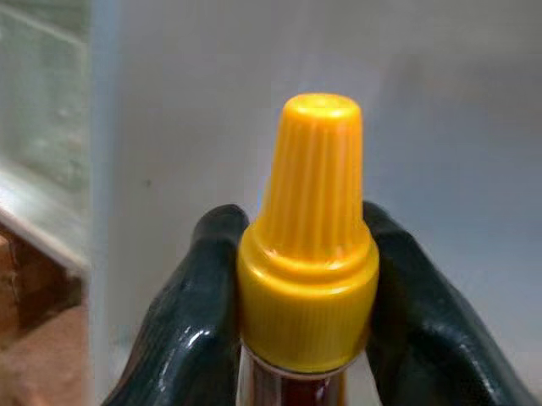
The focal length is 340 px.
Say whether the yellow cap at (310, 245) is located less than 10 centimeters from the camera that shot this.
yes
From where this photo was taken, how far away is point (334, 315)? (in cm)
Close to 6.0 centimeters.
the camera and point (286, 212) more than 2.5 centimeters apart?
yes
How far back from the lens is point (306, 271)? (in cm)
Its depth is about 5.9 centimeters.
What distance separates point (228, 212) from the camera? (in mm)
85 millimeters or so.
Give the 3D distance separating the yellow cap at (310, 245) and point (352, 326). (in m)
Approximately 0.018 meters.
